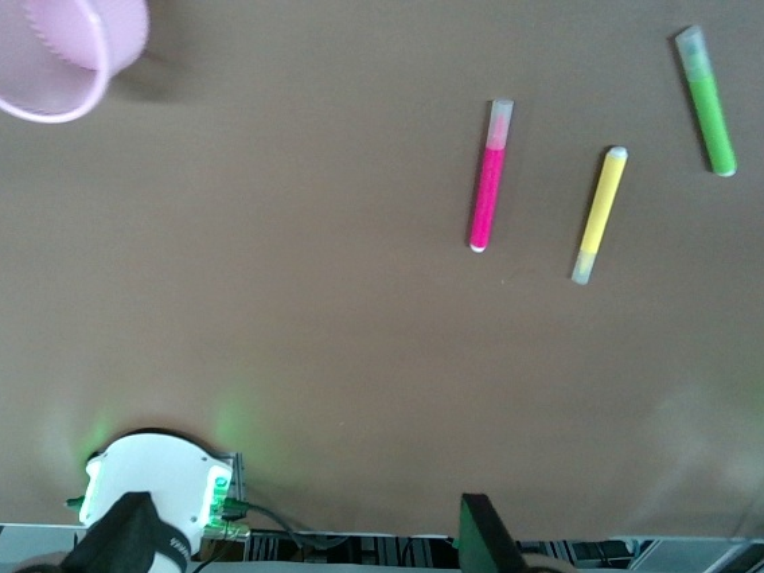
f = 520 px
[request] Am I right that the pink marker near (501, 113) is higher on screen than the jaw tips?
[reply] yes
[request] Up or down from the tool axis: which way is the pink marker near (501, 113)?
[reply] up
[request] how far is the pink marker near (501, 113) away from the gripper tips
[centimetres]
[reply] 35.9
